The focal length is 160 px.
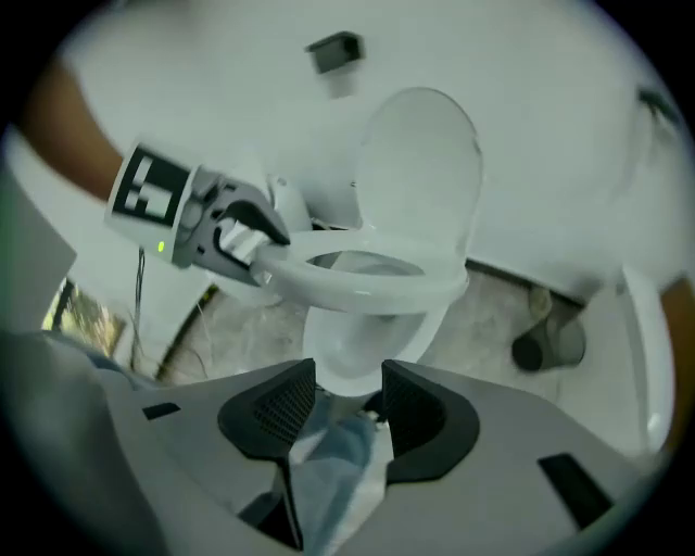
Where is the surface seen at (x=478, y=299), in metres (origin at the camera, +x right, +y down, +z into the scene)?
(0.684, 0.093, 0.738)

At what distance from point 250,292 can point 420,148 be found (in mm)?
928

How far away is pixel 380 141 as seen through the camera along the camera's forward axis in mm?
356

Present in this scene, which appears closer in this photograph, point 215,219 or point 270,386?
point 270,386

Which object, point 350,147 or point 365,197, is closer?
point 365,197

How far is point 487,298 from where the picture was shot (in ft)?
2.381

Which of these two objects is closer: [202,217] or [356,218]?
[202,217]

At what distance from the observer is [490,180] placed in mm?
455

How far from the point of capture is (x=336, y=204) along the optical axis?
3.345ft

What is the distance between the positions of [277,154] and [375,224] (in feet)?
3.128

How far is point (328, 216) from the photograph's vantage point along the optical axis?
1159 mm

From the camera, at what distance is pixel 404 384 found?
2.59 inches

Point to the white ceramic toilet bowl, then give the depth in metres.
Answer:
(349, 353), 0.410 metres

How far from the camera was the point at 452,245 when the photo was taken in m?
0.426

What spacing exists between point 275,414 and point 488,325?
3.070 feet

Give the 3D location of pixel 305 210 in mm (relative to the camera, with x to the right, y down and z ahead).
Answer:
(-253, -411, 878)

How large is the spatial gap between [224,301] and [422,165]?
1547 mm

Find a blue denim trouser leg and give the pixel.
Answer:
(325, 478)

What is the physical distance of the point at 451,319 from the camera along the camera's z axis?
2.356 ft
